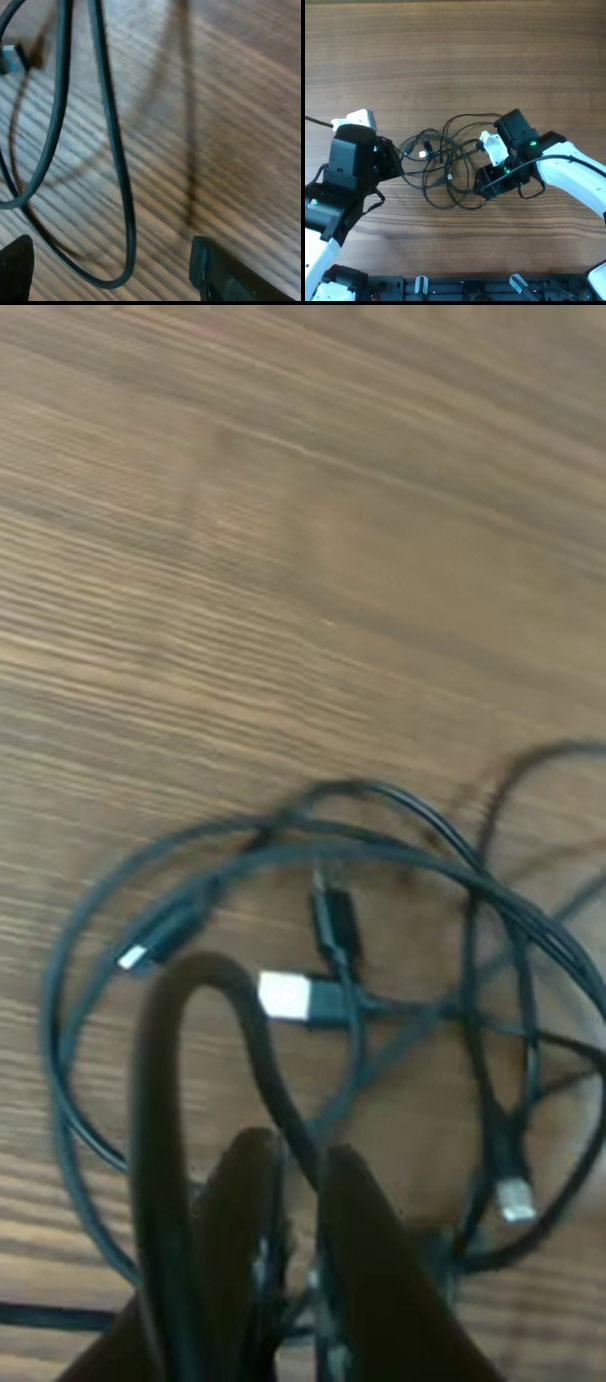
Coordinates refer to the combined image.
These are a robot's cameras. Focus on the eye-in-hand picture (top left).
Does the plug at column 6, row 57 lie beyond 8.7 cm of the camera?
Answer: yes
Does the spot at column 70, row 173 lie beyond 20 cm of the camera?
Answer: no
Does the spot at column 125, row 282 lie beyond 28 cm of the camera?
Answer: no
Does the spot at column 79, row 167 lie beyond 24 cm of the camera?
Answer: no
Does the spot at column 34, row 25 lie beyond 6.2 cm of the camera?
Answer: yes
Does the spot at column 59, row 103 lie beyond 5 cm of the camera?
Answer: yes
